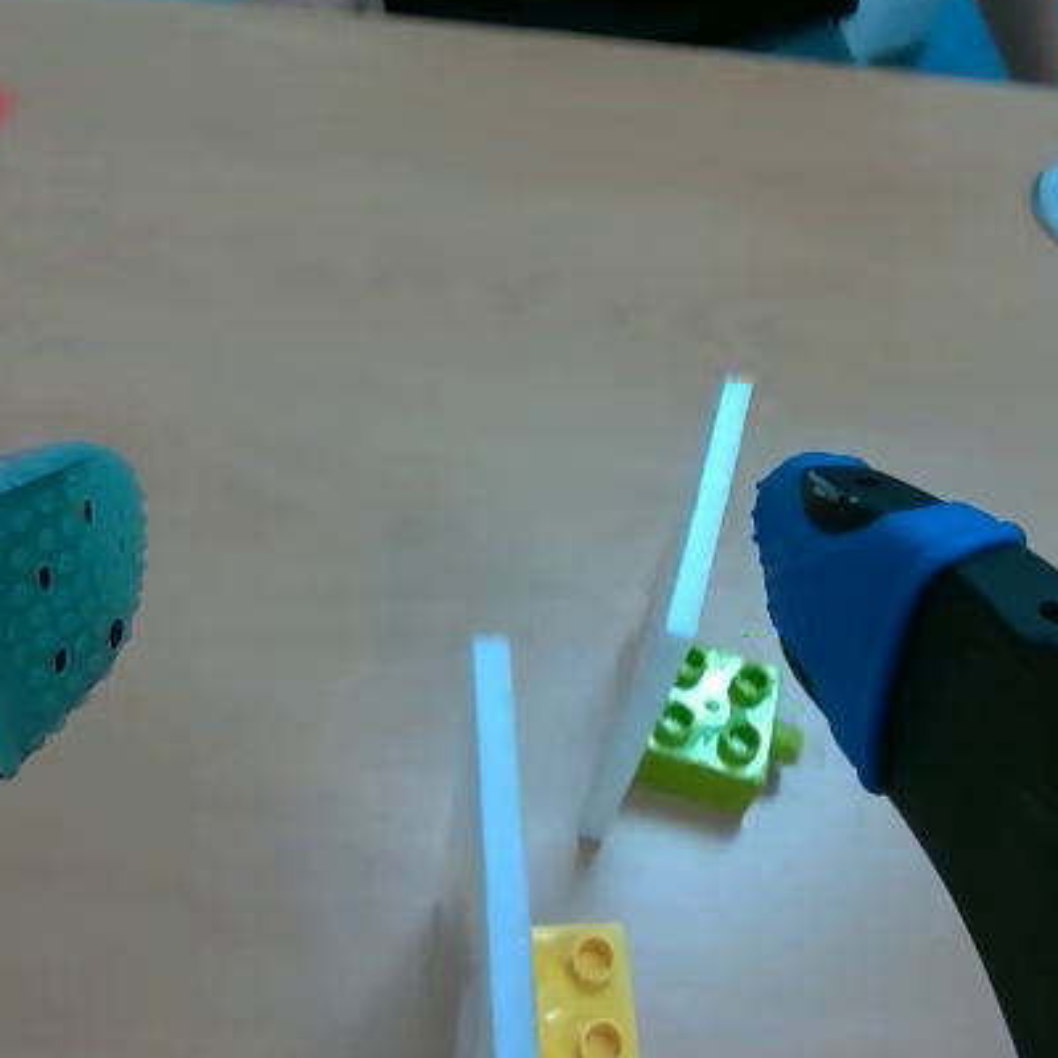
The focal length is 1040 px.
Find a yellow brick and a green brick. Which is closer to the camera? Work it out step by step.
Yellow brick: at (585, 995), depth ≈ 21.7 cm
Green brick: at (715, 744), depth ≈ 25.2 cm
Comparison: 21.7 < 25.2
Closer to the camera: yellow brick
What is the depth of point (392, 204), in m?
0.411
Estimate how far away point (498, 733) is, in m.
0.155
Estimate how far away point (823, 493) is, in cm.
11.0
